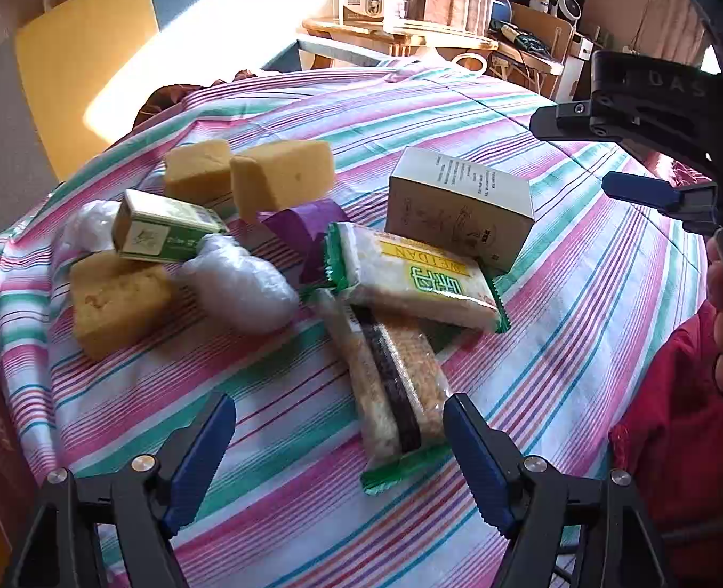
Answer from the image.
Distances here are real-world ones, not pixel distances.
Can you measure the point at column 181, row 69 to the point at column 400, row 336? 34.8 in
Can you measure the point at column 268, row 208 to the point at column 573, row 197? 12.3 in
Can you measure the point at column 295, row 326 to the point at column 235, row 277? 1.8 in
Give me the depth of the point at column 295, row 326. 7.3 in
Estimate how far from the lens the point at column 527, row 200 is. 7.6 in
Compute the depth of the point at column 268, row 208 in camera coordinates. 8.1 in
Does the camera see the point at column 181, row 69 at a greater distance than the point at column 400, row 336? yes
